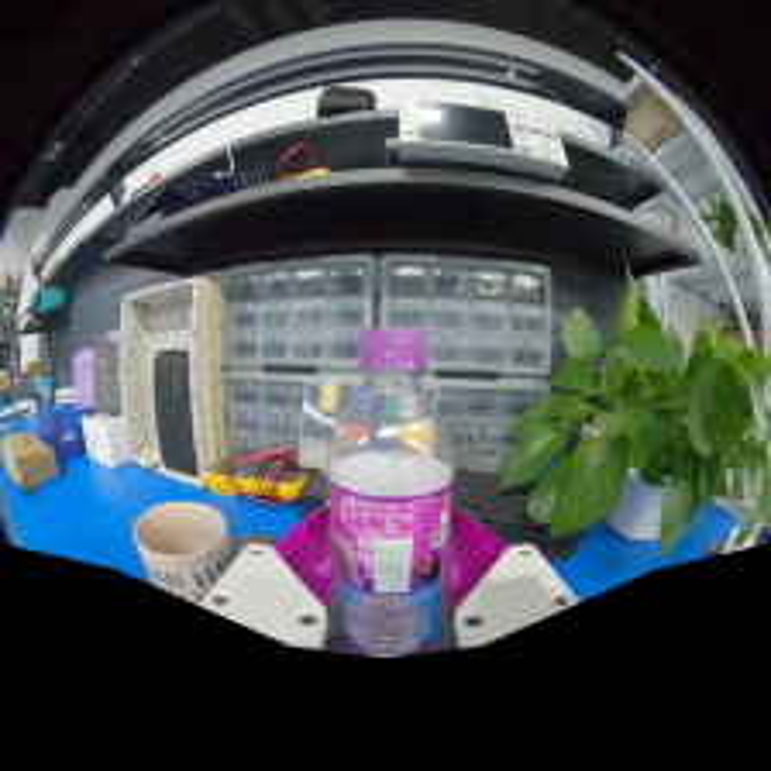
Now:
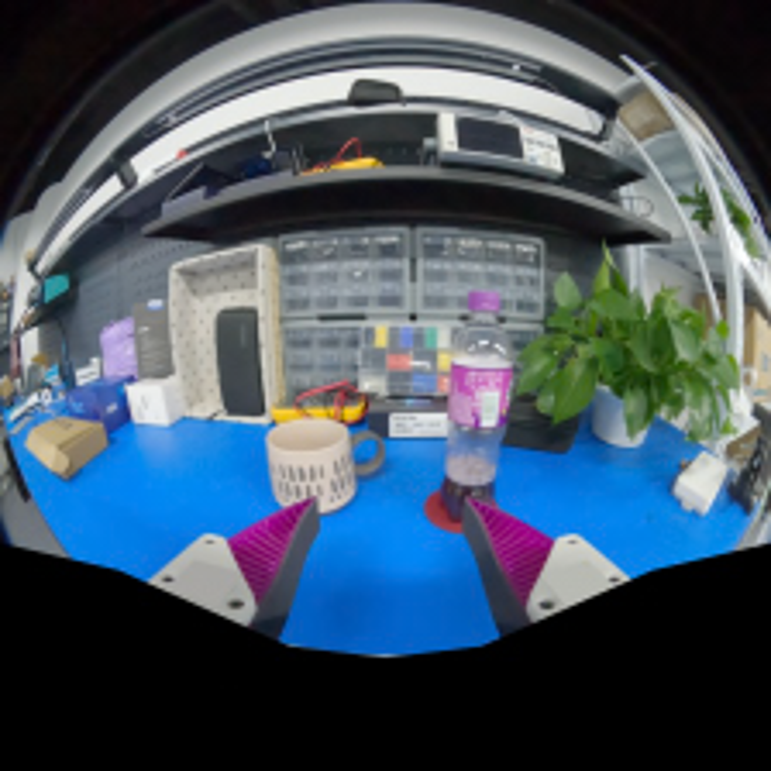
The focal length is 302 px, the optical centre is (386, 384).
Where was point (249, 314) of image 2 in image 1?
[182, 359]
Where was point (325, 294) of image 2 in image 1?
[271, 339]
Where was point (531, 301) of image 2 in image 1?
[533, 349]
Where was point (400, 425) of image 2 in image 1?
hidden
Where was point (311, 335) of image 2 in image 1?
[256, 388]
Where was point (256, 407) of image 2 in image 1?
[190, 466]
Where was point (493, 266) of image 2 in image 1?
[483, 305]
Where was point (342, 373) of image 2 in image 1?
[290, 438]
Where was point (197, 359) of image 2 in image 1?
[148, 402]
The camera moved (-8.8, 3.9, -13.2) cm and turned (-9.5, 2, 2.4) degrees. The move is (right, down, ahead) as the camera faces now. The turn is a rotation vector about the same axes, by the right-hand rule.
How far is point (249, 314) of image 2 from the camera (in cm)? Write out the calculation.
Match in image 1: (182, 359)
Lens distortion: too large to triangulate
Depth ≈ 51.1 cm
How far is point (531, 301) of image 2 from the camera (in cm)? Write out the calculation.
Match in image 1: (533, 349)
Lens distortion: too large to triangulate
Depth ≈ 55.7 cm
